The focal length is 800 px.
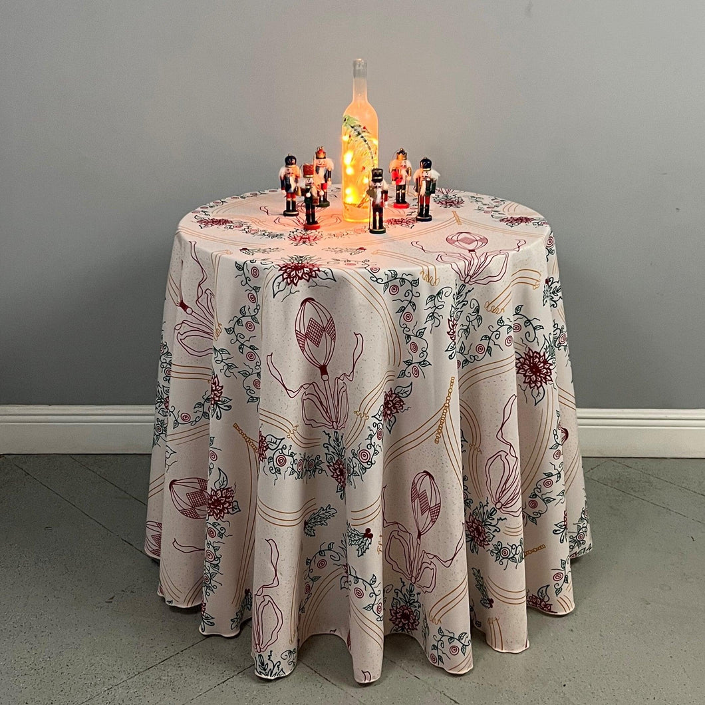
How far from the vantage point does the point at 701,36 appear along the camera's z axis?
1.80 metres

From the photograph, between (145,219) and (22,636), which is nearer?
(22,636)

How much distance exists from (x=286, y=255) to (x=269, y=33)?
750 mm

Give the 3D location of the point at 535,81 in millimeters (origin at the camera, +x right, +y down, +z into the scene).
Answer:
(422, -623, 1844)

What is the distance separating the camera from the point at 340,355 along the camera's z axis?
1.28 meters

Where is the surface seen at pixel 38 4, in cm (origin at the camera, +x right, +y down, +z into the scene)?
(-71, -78, 181)

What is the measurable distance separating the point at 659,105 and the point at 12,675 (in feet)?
5.90

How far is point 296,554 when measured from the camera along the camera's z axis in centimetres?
136

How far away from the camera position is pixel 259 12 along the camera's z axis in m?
1.80

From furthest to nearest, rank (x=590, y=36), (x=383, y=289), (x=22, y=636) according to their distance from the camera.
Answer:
(x=590, y=36) > (x=22, y=636) > (x=383, y=289)

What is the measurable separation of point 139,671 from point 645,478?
1.31m

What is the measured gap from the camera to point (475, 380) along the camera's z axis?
4.45 feet

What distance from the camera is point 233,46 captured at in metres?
1.83

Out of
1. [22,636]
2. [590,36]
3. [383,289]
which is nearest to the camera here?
[383,289]

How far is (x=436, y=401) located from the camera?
1297 mm

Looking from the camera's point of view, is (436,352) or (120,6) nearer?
(436,352)

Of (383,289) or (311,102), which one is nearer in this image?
(383,289)

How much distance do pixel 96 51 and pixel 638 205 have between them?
133cm

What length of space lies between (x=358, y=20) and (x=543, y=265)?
79 centimetres

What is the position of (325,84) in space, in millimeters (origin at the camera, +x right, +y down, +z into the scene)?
(-62, -620, 1854)

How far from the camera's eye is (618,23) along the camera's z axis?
70.5 inches

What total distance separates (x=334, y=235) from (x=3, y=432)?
48.3 inches

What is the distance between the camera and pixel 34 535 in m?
1.84
